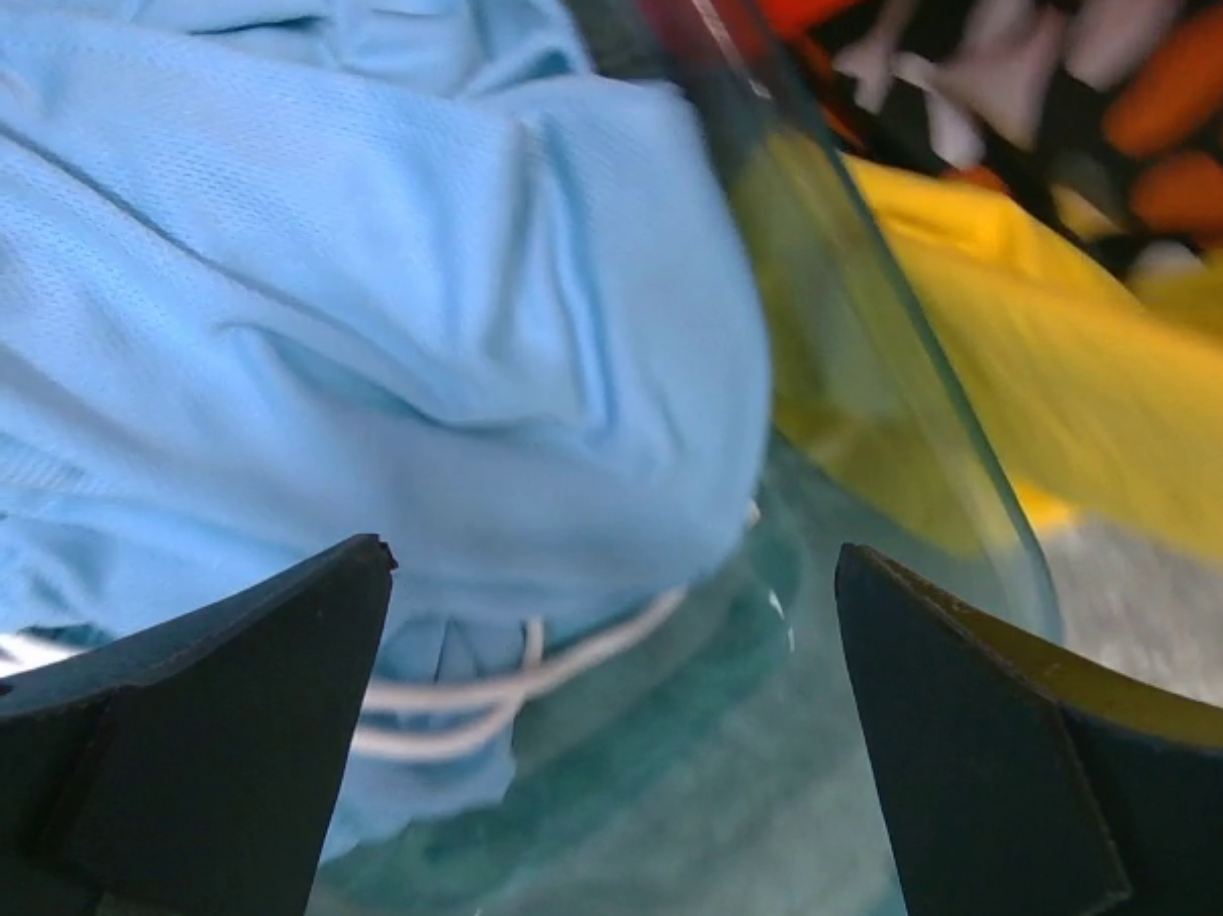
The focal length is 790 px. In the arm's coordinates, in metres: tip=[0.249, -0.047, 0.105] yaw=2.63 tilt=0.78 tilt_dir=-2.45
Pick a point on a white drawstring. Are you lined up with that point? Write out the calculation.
White drawstring: pixel (504, 680)
Going straight down, the gripper lands at: (559, 506)
Error right in the image ≈ -0.011 m
Error up in the image ≈ -0.051 m
Image right, in the arm's axes = (cos(yaw), sin(yaw)) = (cos(2.63), sin(2.63)) = (-0.872, 0.490)
Image up, in the arm's axes = (-sin(yaw), cos(yaw)) = (-0.490, -0.872)
Move = error right × image right + error up × image up = -0.011 × (-0.872, 0.490) + (-0.051) × (-0.490, -0.872) = (0.035, 0.039) m
Goal = tip + move = (0.249, -0.047) + (0.035, 0.039) = (0.284, -0.008) m
Distance to move = √(0.035² + 0.039²) = 0.052 m
Lined up (within 0.02 m)? 0.052 ≥ 0.02, so no
